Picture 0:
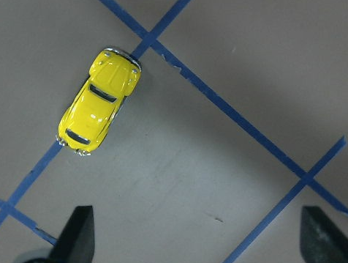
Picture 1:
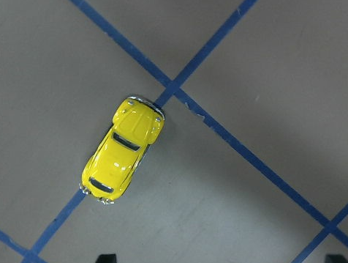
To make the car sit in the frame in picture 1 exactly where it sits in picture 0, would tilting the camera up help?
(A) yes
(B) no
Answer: B
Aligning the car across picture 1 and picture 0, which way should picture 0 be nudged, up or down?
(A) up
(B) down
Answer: B
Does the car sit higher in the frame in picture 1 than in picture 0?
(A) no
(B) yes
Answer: A
